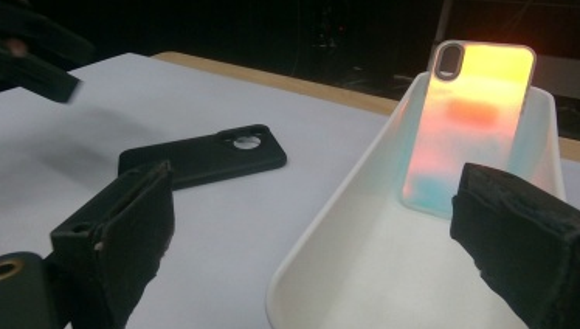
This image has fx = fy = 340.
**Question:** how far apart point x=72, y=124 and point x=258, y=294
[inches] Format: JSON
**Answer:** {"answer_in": 13.6}

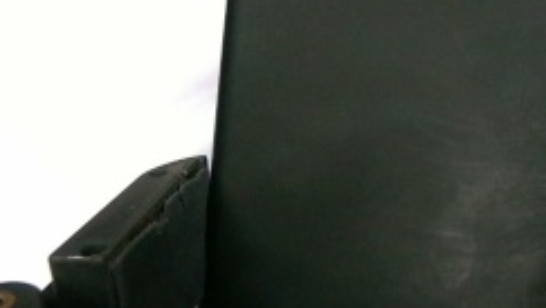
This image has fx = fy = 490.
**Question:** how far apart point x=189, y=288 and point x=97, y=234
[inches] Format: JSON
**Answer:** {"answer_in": 0.7}

